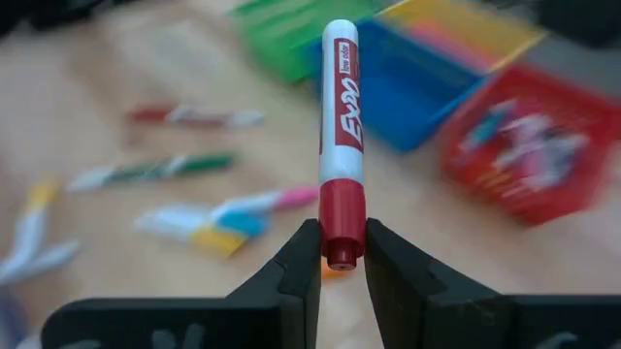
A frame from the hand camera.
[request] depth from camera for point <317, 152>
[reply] 30.8 centimetres.
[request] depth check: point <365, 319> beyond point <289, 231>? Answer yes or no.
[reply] No.
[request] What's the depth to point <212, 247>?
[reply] 24.2 centimetres.
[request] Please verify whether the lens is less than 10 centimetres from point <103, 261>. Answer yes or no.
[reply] No.
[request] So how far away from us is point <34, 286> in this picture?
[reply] 22.0 centimetres.
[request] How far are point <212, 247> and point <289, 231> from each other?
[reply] 6.1 centimetres.
